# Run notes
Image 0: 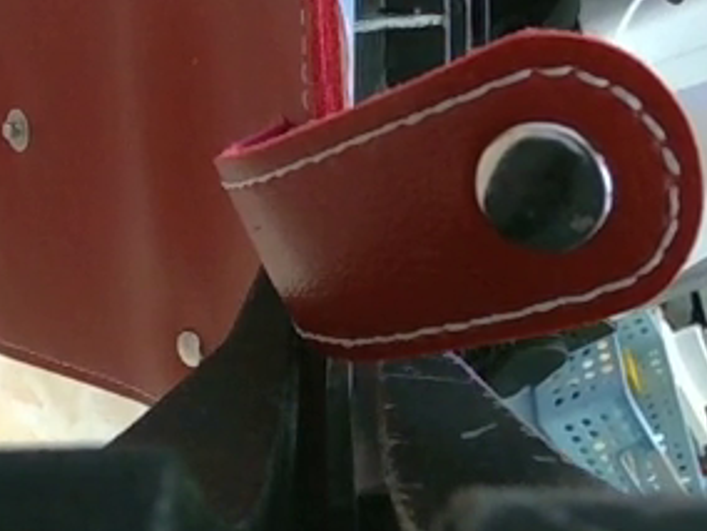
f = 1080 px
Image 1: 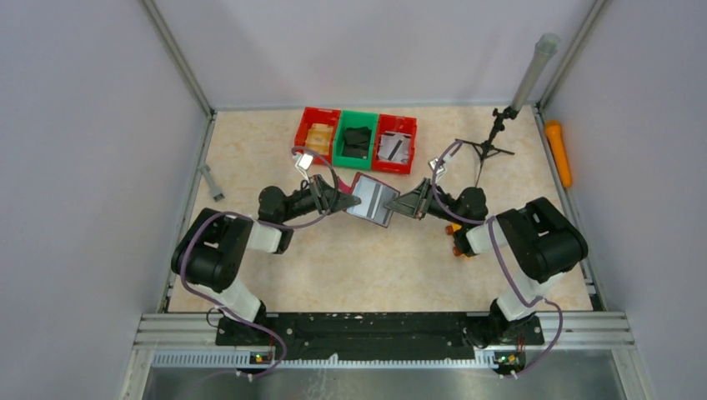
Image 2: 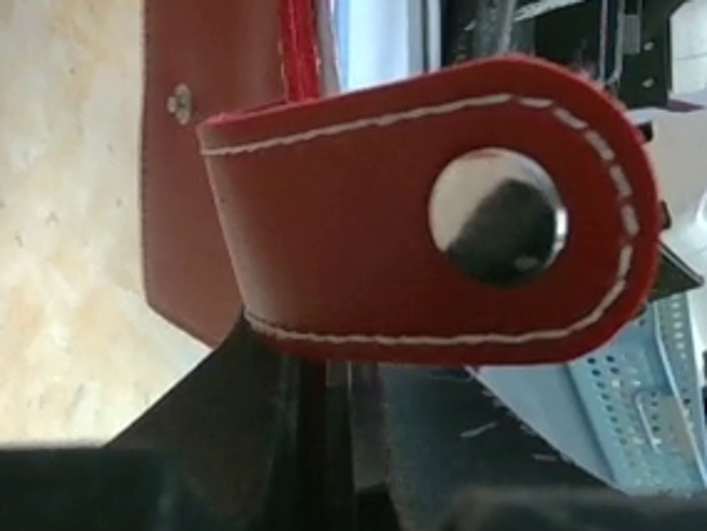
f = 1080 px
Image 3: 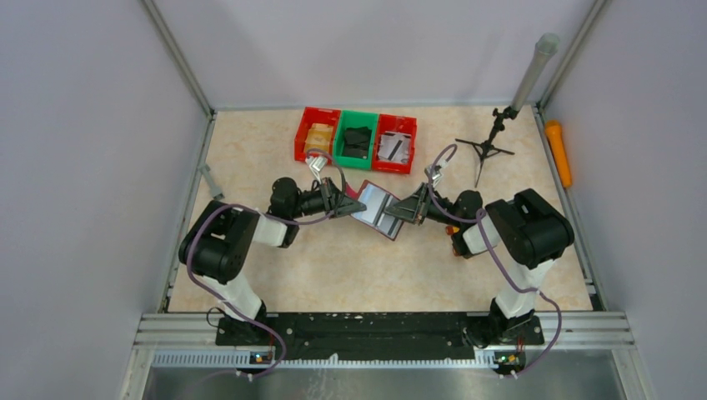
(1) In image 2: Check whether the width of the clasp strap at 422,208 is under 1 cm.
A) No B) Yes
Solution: A
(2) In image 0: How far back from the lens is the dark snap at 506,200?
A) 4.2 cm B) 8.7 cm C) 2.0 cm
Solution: B
